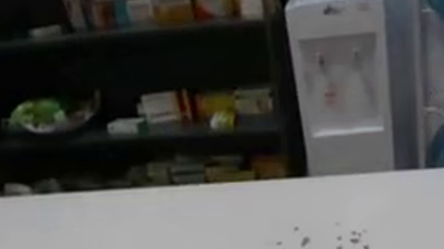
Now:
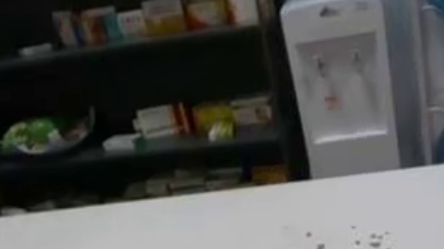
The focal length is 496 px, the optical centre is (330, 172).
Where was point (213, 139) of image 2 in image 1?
[215, 127]
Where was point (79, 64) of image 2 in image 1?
[87, 47]
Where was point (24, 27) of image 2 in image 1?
[35, 9]
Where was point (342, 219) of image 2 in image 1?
[327, 216]
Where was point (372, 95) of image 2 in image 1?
[370, 93]
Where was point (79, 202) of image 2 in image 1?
[81, 182]
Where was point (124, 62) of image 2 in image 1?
[131, 48]
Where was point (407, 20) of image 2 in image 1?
[408, 20]
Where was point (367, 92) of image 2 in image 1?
[366, 90]
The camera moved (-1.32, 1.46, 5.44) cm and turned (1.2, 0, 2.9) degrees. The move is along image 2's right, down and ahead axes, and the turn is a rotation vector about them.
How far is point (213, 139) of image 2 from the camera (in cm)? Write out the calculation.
Match in image 1: (215, 127)
Lens distortion: small
Corrected for the turn = (215, 127) rotated by (-1.2, 0, -2.9) degrees = (213, 143)
Parallax in y = 143 - 139 = 4 px, too small to triangulate
Estimated depth ≈ 174.2 cm
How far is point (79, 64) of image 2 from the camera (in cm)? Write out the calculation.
Match in image 1: (87, 47)
Lens distortion: small
Corrected for the turn = (87, 47) rotated by (-1.2, 0, -2.9) degrees = (82, 70)
Parallax in y = 70 - 64 = 6 px, too small to triangulate
Estimated depth ≈ 192.8 cm
